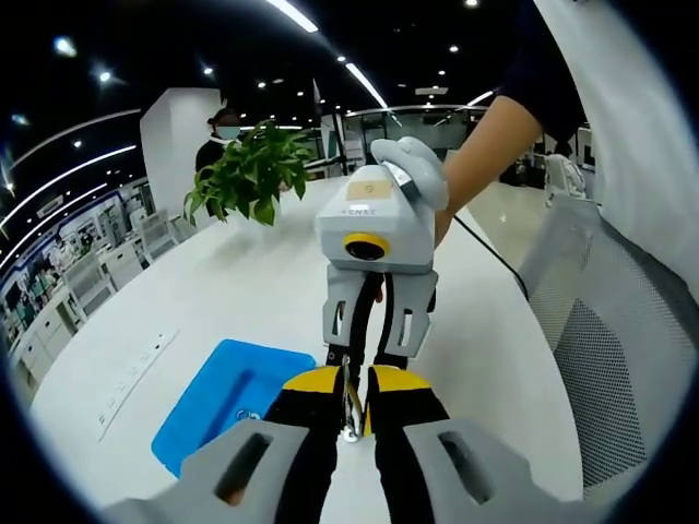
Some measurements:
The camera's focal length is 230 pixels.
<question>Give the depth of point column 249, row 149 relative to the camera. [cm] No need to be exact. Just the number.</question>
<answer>53</answer>
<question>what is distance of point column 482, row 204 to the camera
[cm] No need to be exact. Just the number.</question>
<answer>333</answer>
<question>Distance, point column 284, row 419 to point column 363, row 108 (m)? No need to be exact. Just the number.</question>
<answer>6.23</answer>
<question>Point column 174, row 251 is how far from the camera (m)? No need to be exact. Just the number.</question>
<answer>0.77</answer>
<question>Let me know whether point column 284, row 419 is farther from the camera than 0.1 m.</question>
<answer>no</answer>
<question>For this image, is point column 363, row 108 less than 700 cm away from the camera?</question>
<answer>yes</answer>
